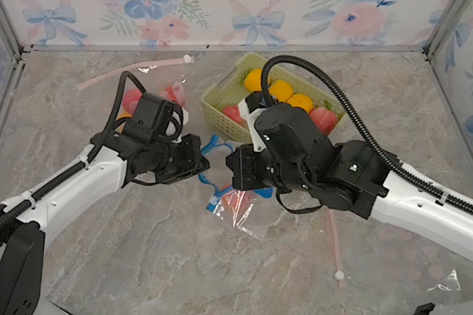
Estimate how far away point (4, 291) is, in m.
0.430
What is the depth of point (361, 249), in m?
0.877
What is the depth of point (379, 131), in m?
1.058
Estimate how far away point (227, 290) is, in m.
0.829
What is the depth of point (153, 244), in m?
0.883
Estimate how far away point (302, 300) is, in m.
0.818
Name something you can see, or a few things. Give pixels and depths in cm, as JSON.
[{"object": "pink peach green leaf", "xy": [238, 200], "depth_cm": 75.6}, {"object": "yellow peach", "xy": [300, 101], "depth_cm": 104.1}, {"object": "blue zipper clear bag", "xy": [240, 209], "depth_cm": 76.0}, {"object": "pink peach", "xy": [133, 97], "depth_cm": 97.0}, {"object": "pink peach", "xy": [230, 113], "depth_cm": 100.7}, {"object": "pink peach", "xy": [326, 121], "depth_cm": 100.1}]
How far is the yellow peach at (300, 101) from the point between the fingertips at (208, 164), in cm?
31.3
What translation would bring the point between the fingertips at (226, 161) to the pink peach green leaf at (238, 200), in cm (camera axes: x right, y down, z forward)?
2.2, 6.8, 0.8
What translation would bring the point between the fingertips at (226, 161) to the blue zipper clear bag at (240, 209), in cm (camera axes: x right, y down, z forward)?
2.5, 8.4, 1.2
